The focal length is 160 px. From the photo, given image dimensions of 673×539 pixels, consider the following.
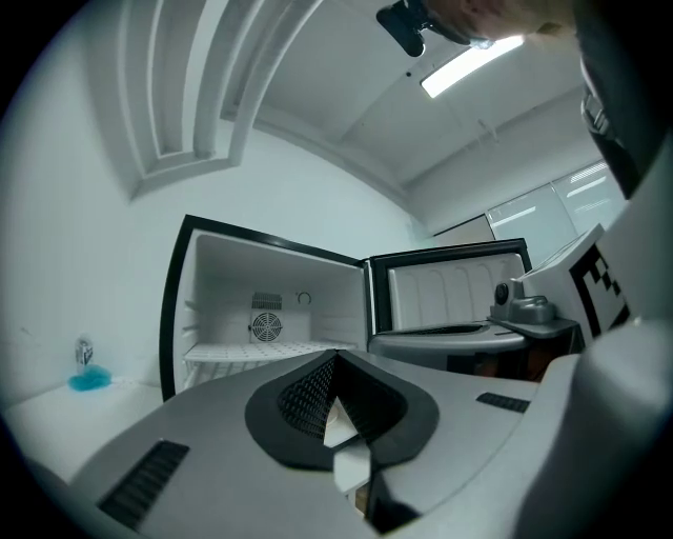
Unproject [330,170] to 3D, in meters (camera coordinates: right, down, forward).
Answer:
(-0.049, -0.971, 1.365)

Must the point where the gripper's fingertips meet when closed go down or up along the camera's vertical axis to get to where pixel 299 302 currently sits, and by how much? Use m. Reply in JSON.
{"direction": "down", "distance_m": 0.049}

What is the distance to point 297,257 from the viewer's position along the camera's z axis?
1.019ft

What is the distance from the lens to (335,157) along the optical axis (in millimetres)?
1519

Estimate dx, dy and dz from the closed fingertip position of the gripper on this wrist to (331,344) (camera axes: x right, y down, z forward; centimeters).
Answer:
(-1.9, 14.4, 29.2)

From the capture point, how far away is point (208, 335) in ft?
1.056

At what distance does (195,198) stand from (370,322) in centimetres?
98.8

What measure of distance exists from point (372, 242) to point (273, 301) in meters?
1.109

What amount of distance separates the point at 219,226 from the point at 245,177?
0.861 meters

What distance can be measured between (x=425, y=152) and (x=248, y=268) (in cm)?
254.6

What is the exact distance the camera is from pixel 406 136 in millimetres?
1534

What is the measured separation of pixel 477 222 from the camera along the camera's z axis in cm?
169.0

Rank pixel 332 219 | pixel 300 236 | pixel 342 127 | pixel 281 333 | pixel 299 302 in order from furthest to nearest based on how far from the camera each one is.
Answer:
pixel 342 127 → pixel 332 219 → pixel 300 236 → pixel 299 302 → pixel 281 333

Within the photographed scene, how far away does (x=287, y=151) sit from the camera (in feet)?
3.624

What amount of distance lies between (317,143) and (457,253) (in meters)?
1.763

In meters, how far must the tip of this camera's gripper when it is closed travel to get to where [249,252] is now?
0.250

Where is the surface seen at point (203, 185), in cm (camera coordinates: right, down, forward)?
(-72.2, -46.8, 65.4)

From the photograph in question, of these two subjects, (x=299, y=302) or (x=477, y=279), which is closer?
(x=477, y=279)

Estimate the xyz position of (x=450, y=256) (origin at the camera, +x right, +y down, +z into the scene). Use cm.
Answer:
(26.5, -3.5, 31.9)

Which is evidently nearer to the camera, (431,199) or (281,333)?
(281,333)

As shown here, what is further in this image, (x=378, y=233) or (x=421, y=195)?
(x=421, y=195)

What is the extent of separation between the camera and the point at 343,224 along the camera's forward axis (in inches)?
47.76

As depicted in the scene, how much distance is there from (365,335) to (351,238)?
946 mm

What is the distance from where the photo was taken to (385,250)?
145.7 cm

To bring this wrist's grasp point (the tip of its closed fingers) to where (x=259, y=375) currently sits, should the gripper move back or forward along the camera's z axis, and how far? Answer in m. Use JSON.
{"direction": "back", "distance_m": 0.042}

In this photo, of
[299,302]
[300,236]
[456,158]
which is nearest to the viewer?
[299,302]

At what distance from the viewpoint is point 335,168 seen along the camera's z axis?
1429 millimetres
